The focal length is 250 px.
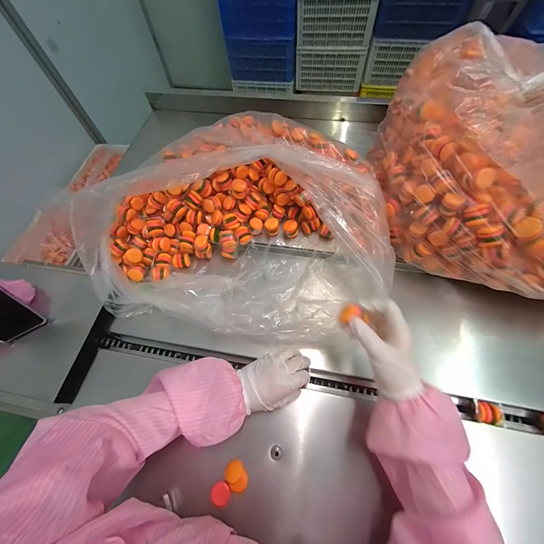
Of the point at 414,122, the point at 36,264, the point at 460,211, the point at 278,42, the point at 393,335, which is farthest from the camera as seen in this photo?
the point at 278,42

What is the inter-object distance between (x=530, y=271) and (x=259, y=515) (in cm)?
54.1

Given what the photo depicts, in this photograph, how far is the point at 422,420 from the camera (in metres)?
0.266

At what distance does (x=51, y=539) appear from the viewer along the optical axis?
20.1 centimetres

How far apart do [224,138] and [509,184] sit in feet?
1.660

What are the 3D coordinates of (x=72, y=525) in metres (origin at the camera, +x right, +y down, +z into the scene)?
(-0.171, 0.218, 0.215)

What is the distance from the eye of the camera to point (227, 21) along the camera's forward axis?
1.502m

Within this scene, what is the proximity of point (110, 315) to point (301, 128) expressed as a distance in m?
0.531

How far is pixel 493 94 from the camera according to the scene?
0.353 metres

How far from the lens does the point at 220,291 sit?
45.6 centimetres

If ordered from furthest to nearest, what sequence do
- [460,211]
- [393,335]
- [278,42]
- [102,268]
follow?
[278,42], [102,268], [460,211], [393,335]

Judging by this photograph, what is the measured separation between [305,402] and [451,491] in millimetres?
210

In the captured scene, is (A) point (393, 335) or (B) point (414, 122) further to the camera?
(B) point (414, 122)

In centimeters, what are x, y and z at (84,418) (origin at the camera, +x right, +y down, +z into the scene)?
(-22.5, 17.6, 30.0)

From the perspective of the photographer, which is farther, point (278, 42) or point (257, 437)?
point (278, 42)

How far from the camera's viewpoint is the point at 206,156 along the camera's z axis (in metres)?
0.457

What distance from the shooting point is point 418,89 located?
1.382ft

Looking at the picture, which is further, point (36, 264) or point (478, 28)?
point (36, 264)

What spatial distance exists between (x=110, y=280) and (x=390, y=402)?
504mm

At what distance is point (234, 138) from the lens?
1.724 feet

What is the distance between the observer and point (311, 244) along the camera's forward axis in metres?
0.542

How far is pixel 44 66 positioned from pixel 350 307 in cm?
198.6

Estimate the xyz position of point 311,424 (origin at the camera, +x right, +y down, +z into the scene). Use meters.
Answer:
(0.064, 0.249, 0.410)
